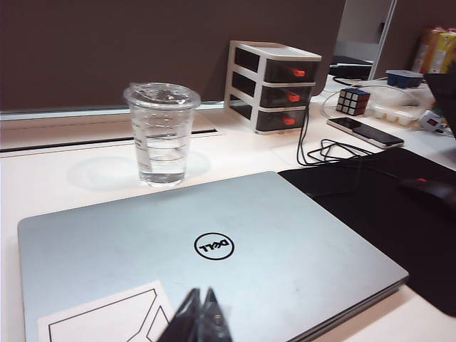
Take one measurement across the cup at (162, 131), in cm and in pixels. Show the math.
Real span ~ 13.6 cm
Edge pixels: (162, 83), (162, 184)
Span in pixels = 184 - 83 = 101 px
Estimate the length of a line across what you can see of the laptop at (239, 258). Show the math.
Real span ~ 33.9 cm
Edge pixels: (21, 270), (379, 251)
Span in pixels = sqrt((379 - 21)**2 + (270 - 251)**2) = 359 px
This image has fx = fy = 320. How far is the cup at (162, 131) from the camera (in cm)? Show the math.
Depth = focal length * real span / span in pixels = 320 * 13.6 / 101 = 43.1 cm
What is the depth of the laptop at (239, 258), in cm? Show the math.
Depth = focal length * real span / span in pixels = 320 * 33.9 / 359 = 30.2 cm
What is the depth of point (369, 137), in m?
0.696
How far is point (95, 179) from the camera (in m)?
0.441
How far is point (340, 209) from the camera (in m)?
0.433
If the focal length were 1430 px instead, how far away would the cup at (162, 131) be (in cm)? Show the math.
Depth = focal length * real span / span in pixels = 1430 * 13.6 / 101 = 192.6 cm
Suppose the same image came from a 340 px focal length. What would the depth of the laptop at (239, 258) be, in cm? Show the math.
Depth = focal length * real span / span in pixels = 340 * 33.9 / 359 = 32.1 cm
